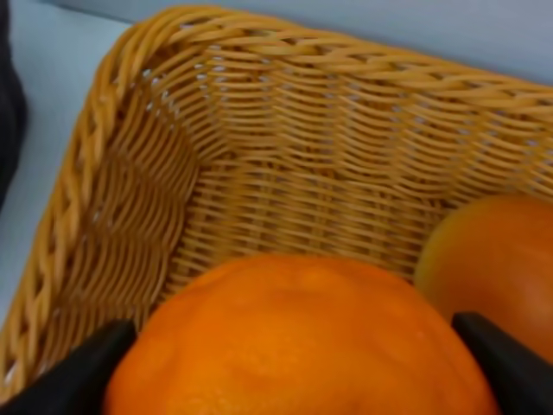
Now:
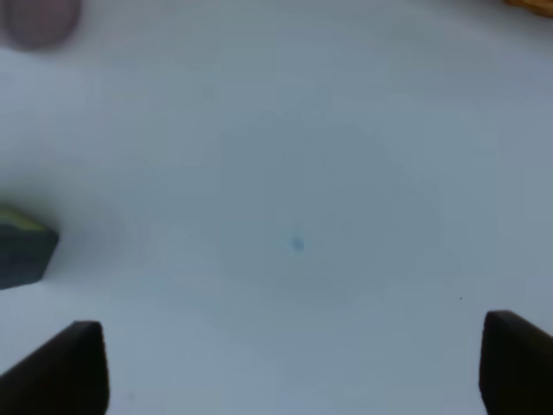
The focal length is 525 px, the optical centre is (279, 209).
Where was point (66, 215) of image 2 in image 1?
out of view
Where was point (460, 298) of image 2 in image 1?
out of view
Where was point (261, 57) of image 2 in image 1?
out of view
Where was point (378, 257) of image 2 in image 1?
out of view
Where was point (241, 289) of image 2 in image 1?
out of view
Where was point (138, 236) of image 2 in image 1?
out of view
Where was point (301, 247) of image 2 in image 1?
out of view
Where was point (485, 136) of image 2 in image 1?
out of view
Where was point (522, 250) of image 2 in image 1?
out of view
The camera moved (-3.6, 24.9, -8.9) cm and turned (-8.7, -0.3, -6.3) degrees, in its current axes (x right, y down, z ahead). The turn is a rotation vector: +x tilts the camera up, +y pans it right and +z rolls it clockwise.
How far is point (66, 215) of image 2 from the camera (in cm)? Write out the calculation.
Same point in image 1: out of view, so can't triangulate
Depth: about 31.7 cm
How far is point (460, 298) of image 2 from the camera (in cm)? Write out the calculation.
Same point in image 1: out of view, so can't triangulate
Depth: about 31.9 cm
